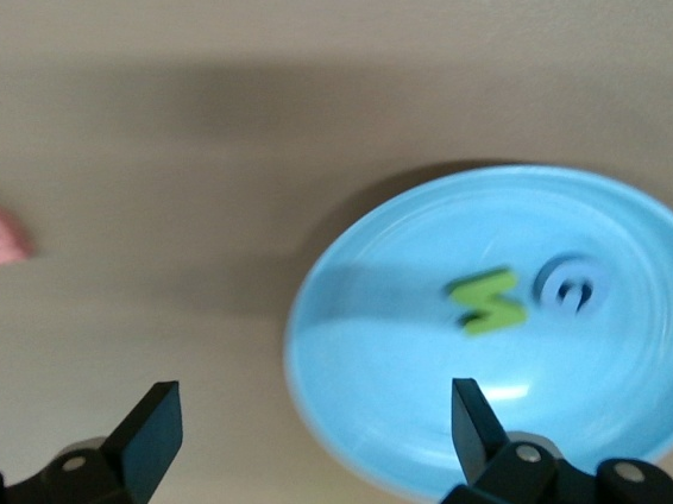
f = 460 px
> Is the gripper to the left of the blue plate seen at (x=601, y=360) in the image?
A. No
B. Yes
B.
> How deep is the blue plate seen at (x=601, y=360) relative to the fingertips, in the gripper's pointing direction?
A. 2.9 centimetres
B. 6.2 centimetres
B.
